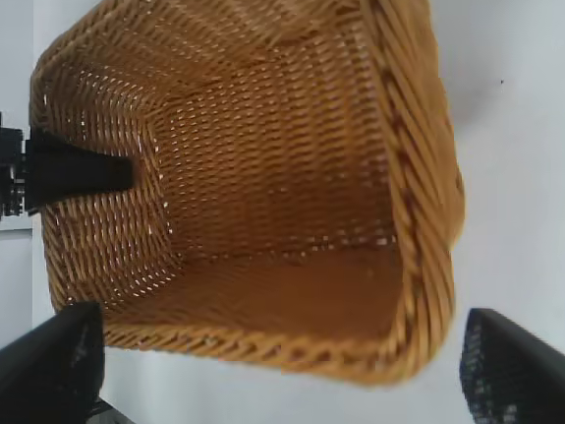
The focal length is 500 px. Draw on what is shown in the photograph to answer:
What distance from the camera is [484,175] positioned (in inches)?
11.10

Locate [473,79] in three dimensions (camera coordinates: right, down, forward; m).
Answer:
(0.109, -0.076, 0.288)

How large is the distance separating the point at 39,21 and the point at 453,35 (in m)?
0.591

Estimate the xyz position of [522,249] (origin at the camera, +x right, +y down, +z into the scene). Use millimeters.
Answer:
(127, 20, 269)

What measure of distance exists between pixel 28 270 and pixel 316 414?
1.908 feet

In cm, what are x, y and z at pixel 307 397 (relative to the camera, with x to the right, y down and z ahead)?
(1.8, 13.4, 36.7)

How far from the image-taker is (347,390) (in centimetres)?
34.1

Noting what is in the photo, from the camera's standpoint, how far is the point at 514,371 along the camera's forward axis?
99 mm

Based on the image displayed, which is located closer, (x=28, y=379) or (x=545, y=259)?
(x=28, y=379)

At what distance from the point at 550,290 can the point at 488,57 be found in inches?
5.14

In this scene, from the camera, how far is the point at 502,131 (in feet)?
0.907

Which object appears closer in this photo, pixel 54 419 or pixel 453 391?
pixel 54 419

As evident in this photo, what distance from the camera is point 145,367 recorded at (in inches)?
20.05

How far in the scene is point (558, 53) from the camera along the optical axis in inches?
10.22

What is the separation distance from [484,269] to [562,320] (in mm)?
44

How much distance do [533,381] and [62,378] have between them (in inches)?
3.53

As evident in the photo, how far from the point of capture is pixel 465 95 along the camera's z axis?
291 millimetres

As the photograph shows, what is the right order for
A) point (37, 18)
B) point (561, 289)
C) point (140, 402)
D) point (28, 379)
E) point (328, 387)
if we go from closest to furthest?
point (28, 379), point (561, 289), point (328, 387), point (140, 402), point (37, 18)

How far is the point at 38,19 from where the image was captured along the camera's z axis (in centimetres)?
68.2

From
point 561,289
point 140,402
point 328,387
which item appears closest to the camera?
point 561,289

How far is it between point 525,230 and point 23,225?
718 millimetres

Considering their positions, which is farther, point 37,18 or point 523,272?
point 37,18

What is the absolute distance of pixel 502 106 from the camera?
27.7 centimetres
